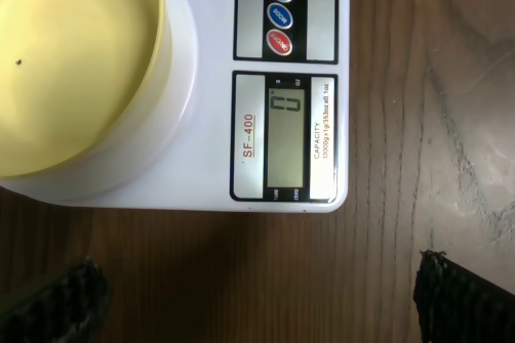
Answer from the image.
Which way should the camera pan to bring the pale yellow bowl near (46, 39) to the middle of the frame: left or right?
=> Left.
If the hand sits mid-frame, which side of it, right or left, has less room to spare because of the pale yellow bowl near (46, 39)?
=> Left.
